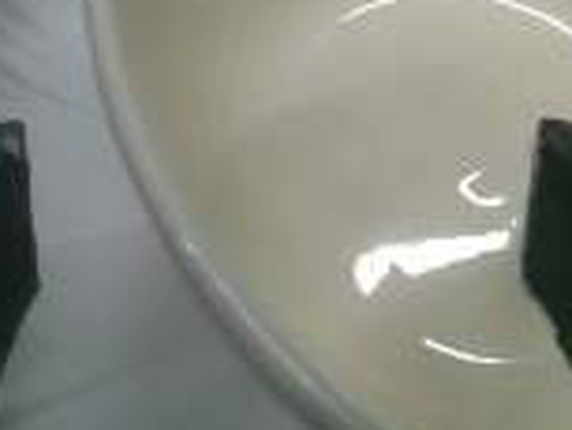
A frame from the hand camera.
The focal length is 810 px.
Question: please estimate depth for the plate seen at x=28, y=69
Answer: ~5.0 in

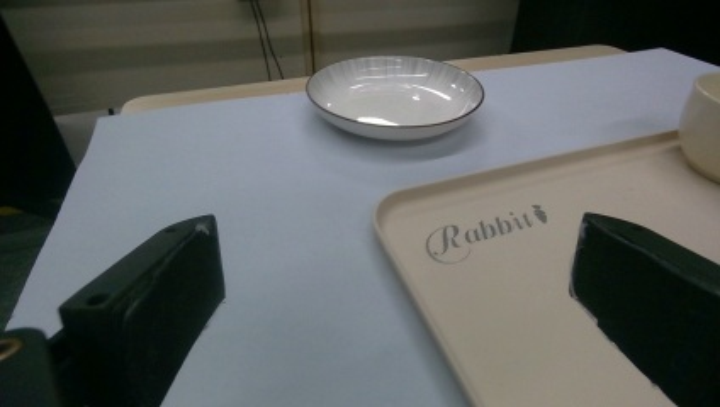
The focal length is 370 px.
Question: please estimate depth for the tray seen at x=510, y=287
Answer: ~8.8 in

